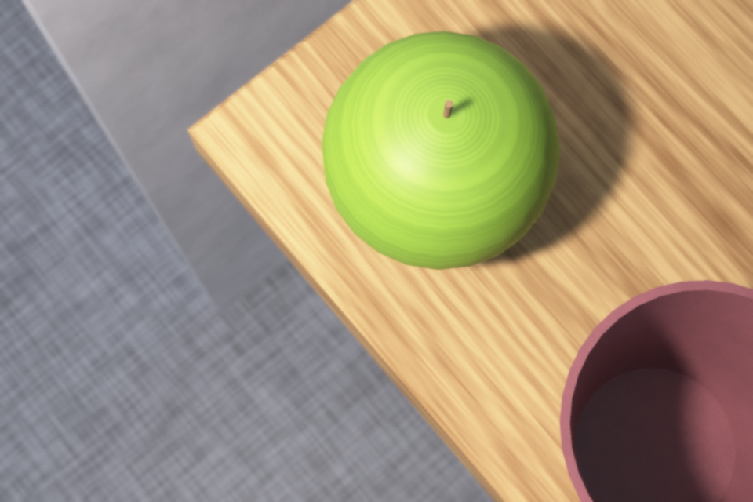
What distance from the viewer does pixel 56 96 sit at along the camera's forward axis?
1.343 meters

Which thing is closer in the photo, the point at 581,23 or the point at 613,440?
the point at 613,440

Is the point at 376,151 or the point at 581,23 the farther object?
the point at 581,23

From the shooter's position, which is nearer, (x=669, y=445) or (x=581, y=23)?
(x=669, y=445)

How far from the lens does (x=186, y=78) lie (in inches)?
29.31

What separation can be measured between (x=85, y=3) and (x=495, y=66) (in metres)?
0.257

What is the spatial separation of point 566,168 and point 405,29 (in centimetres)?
8.2

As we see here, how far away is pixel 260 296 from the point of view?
129.5 centimetres

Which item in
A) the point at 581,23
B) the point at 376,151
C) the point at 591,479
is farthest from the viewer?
the point at 581,23

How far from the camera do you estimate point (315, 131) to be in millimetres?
477

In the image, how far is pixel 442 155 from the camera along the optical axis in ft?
1.307

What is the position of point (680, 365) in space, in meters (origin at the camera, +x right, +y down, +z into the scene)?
(0.107, 0.040, 0.446)

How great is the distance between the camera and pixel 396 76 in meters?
0.408

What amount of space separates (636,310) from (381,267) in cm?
11.1

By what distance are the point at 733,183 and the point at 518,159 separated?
0.112 metres

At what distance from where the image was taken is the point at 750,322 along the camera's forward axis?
397 mm

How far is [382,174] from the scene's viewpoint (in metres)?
0.403

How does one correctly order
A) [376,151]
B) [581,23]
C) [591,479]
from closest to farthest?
[376,151], [591,479], [581,23]

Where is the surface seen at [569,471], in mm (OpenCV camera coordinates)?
(57, 65, 371)

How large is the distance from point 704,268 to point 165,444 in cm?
88.0

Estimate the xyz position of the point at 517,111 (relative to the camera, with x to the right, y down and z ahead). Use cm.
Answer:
(4.5, -4.5, 40.6)

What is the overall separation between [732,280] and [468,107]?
0.133 m

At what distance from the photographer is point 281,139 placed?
47.6cm
